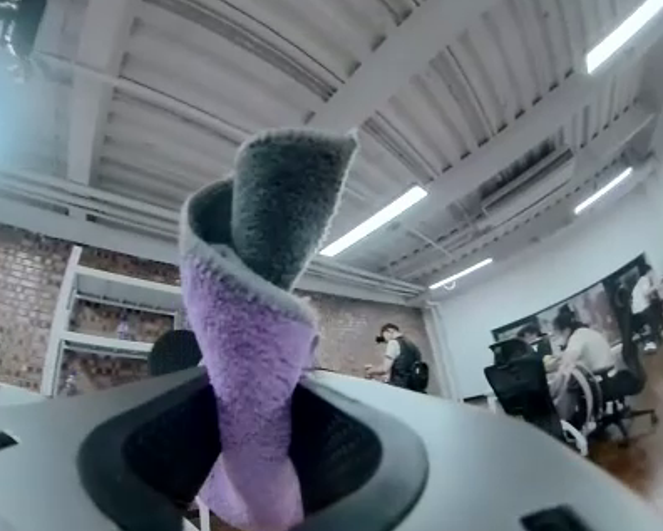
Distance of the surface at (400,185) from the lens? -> The depth of the surface at (400,185) is 283.4 centimetres.
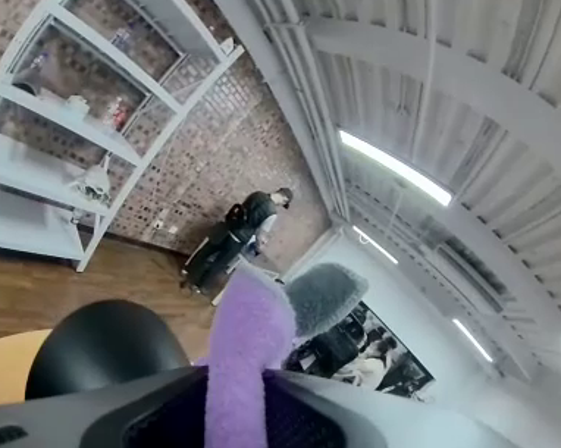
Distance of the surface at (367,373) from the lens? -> The depth of the surface at (367,373) is 192.9 centimetres.
